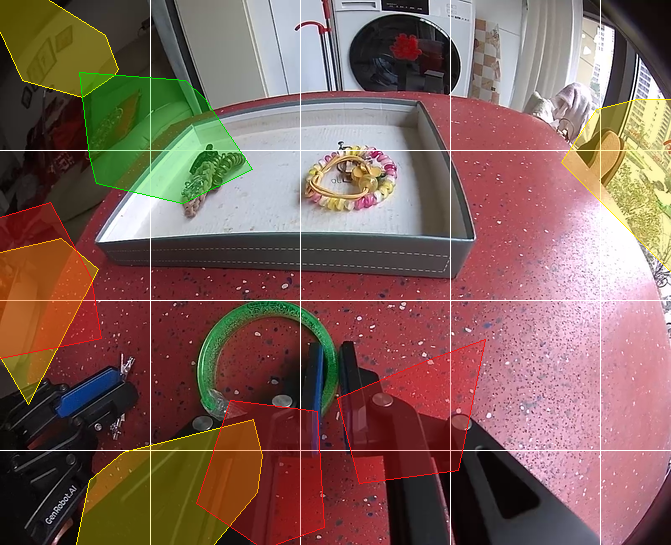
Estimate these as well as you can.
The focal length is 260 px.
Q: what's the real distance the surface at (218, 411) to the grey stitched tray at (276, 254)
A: about 93mm
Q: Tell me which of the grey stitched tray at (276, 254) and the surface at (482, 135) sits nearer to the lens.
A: the grey stitched tray at (276, 254)
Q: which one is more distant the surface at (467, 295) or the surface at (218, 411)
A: the surface at (467, 295)
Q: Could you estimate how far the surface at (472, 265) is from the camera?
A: about 148mm
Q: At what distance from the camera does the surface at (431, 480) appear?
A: about 45mm
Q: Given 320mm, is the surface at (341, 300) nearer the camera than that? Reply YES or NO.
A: YES
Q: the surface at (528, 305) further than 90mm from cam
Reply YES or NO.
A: YES
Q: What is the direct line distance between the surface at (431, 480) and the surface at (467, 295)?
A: about 118mm
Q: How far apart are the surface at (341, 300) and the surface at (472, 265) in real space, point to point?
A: about 89mm
